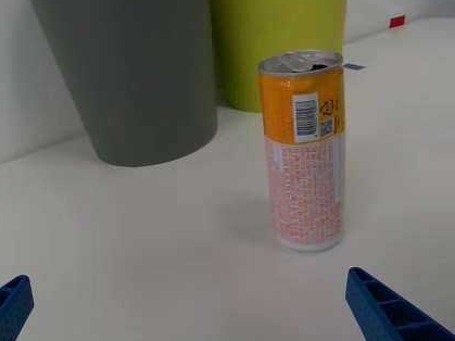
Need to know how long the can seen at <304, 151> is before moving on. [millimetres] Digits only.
135
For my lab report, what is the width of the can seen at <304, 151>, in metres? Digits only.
0.051
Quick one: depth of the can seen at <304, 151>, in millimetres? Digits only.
265
